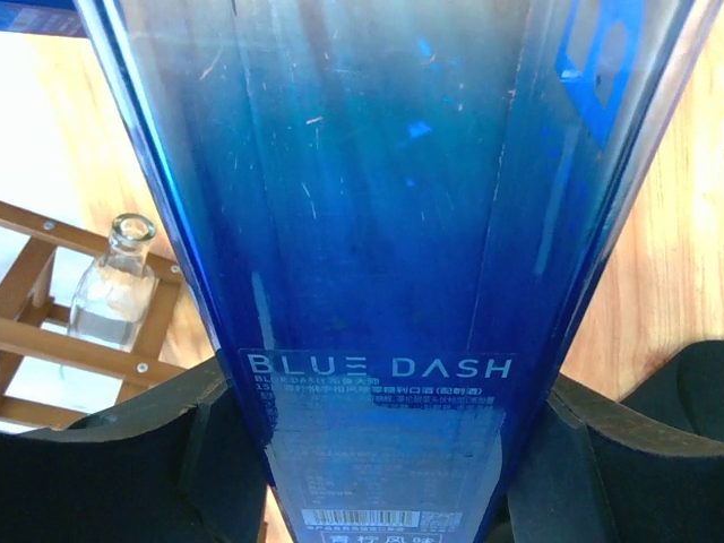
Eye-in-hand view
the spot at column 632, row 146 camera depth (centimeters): 6
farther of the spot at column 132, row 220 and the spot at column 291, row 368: spot at column 132, row 220
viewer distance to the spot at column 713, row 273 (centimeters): 20
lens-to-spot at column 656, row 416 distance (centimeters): 22
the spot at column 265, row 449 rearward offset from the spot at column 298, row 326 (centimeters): 2
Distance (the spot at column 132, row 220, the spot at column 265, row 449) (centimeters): 32
